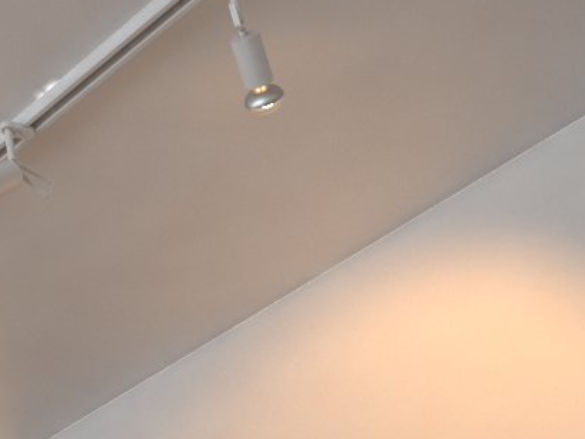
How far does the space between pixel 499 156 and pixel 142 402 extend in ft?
4.80

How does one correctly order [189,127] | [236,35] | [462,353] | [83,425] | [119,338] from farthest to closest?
[83,425] → [119,338] → [462,353] → [189,127] → [236,35]

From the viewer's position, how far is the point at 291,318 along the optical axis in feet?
12.8

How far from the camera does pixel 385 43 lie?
3045 millimetres

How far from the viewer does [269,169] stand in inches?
132

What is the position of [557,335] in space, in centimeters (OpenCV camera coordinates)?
(68, 30, 333)

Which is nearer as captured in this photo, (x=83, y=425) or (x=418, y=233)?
(x=418, y=233)

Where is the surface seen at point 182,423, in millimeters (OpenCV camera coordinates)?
(-355, 657, 4065)

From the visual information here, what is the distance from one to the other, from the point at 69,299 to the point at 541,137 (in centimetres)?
139

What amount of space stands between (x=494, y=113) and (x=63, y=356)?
1.52m

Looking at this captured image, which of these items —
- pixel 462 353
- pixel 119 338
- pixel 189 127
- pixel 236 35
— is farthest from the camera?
pixel 119 338

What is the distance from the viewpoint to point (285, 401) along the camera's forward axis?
3.83 m

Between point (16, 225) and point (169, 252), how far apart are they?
0.48 m

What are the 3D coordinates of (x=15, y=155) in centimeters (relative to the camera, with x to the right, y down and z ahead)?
(-62, -14, 287)

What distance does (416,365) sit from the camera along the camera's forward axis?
3571 millimetres

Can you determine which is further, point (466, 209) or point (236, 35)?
point (466, 209)

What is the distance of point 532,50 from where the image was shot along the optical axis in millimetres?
3201

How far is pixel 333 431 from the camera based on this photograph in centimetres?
368

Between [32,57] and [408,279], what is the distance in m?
1.36

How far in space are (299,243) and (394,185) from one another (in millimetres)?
334

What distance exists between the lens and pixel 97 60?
2809 millimetres

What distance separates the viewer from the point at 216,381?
403 centimetres

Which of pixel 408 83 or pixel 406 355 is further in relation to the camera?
pixel 406 355
